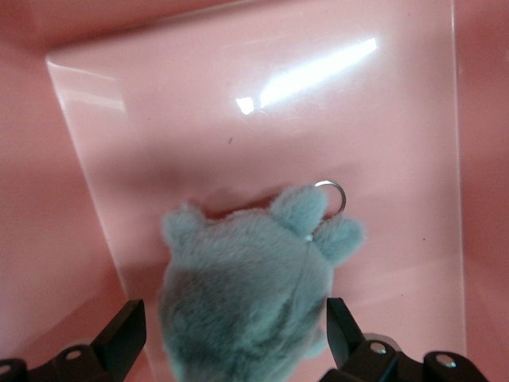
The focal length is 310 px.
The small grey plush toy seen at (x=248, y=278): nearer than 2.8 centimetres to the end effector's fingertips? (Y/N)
N
